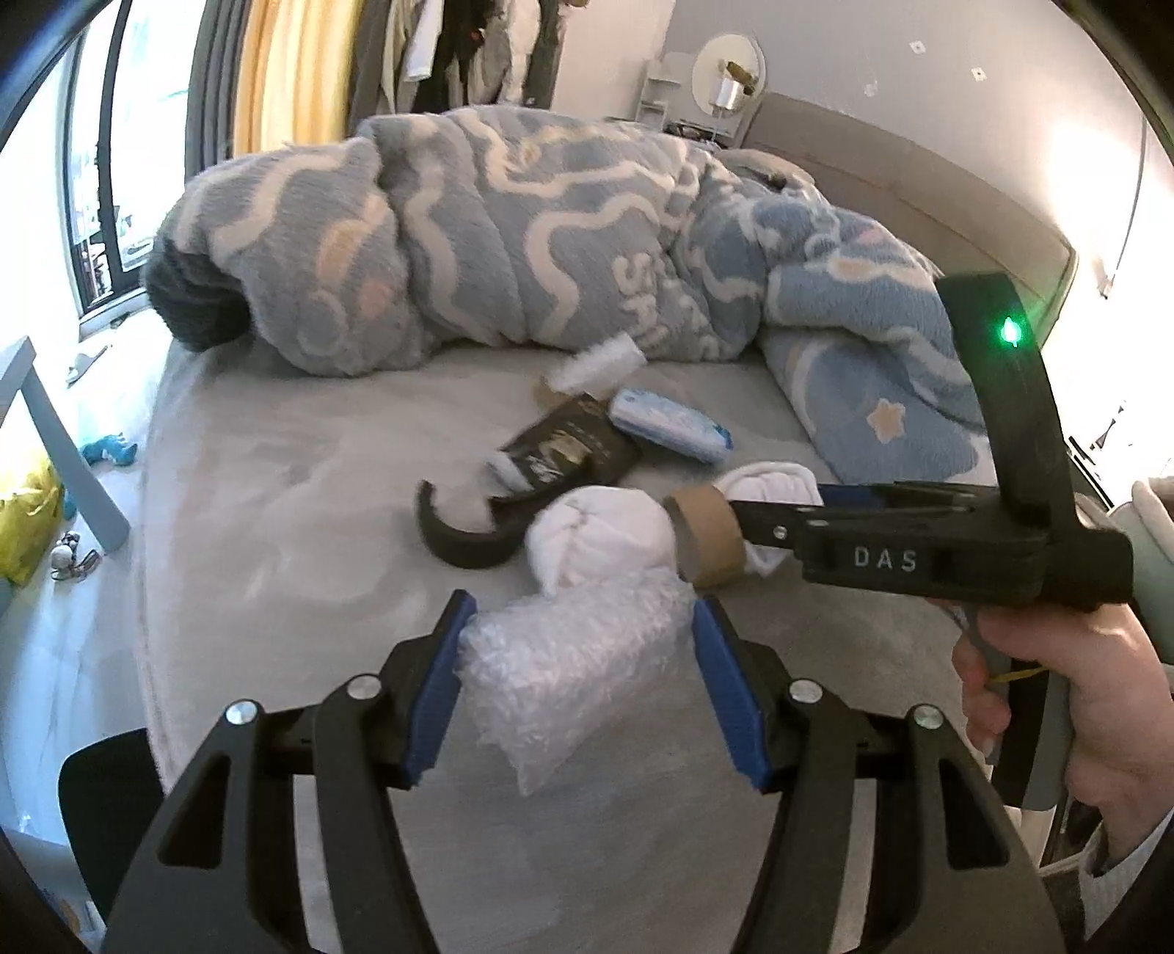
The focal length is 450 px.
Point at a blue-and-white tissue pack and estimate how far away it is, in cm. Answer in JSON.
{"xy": [672, 426], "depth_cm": 24.9}
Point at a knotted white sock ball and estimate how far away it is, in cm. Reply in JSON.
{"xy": [599, 540], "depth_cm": 16.4}
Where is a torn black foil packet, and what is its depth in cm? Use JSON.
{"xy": [569, 452], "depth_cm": 23.0}
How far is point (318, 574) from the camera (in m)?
0.162
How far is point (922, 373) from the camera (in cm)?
24.4
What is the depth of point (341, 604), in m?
0.156
